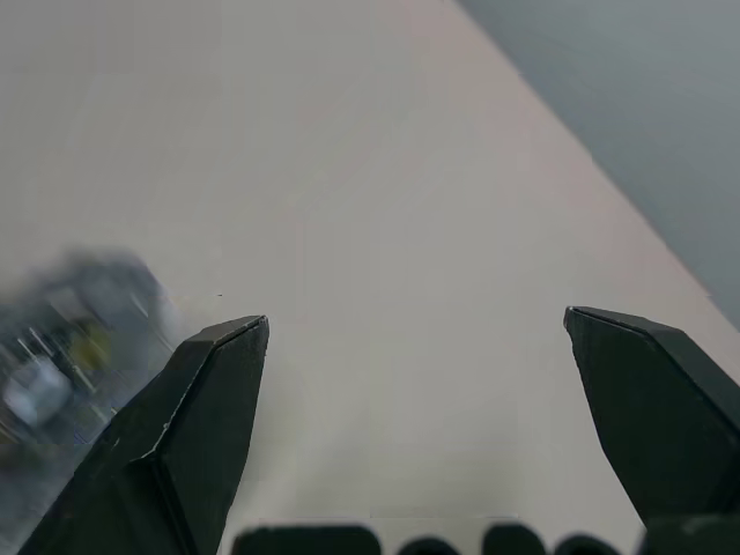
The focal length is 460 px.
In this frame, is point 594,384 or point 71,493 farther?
point 594,384

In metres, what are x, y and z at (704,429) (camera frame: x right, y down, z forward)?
(0.047, 0.021, 0.062)

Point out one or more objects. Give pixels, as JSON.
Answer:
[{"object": "lid", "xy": [65, 342]}]

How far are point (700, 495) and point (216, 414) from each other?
0.072m

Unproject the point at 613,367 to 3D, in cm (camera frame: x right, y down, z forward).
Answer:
(4.6, 1.7, 8.4)

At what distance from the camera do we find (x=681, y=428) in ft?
0.218

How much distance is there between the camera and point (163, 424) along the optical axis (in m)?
0.062

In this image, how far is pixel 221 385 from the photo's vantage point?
0.247 ft

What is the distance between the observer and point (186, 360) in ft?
0.241

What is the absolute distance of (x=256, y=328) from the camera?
97 mm

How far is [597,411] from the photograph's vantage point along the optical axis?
88mm

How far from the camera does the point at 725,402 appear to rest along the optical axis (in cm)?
6.2

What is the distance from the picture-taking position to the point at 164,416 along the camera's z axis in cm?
6.3

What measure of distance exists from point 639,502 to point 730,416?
0.92 inches

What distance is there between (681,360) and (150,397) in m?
0.081

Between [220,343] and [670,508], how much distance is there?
76mm
